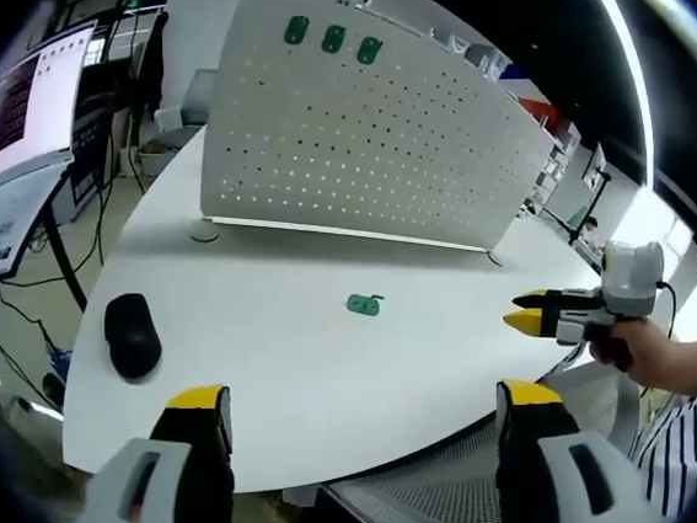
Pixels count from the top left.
viewer distance to the spot at (x=255, y=390) (cm): 21.9
foreground pick, the spot at (x=382, y=407) vs the spot at (x=261, y=412): spot at (x=261, y=412)
line length the spot at (x=346, y=359) to the spot at (x=339, y=171) (cm): 28.2
d(the spot at (x=314, y=197), the spot at (x=563, y=193)) (cm): 513.3
the spot at (x=346, y=359) depth value (cm): 28.0
camera-to-spot at (x=563, y=193) distance (cm): 343.3
